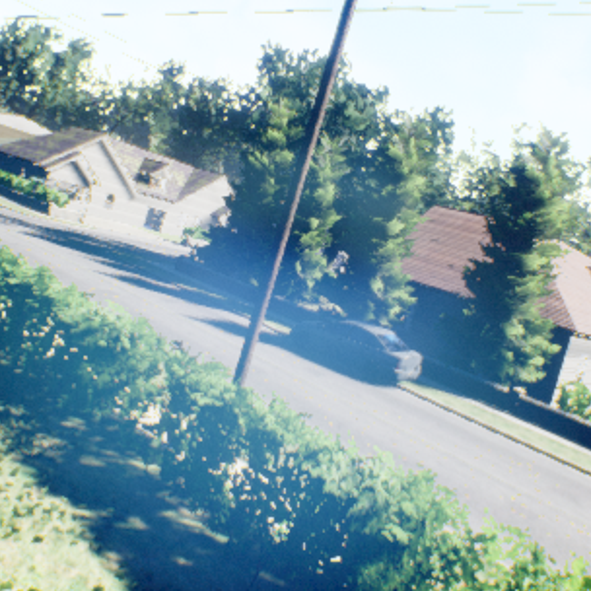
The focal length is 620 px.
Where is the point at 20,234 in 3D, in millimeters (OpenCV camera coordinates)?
(-13869, -3224, 31592)

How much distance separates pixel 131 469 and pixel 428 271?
22.7 metres

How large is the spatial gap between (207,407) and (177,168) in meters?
63.6

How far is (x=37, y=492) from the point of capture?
8265 mm

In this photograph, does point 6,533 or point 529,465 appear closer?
point 6,533

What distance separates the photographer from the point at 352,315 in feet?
90.8

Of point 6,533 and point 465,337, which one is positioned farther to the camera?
point 465,337

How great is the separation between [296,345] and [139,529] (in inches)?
603

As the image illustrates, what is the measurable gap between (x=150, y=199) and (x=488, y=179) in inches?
1327

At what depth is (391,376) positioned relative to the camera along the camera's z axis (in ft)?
68.2

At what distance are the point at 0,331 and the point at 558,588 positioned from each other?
36.2 ft

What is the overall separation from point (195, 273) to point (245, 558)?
26.9m

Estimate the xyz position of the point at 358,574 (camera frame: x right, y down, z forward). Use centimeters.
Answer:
(68, 290, 683)

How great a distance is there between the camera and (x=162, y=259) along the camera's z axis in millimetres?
38491

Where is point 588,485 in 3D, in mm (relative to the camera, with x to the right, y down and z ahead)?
(7566, 4807, 16389)

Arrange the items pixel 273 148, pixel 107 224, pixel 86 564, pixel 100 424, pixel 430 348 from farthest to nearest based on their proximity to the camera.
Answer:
pixel 107 224, pixel 273 148, pixel 430 348, pixel 100 424, pixel 86 564

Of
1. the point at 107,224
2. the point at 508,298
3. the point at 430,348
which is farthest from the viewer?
the point at 107,224

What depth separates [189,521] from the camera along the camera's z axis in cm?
866

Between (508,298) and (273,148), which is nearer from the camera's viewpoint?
(508,298)

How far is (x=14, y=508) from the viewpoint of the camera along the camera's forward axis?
303 inches

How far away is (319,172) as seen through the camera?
100 feet

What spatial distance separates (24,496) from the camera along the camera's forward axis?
805 centimetres

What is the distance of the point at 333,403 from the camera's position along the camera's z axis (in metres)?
16.9
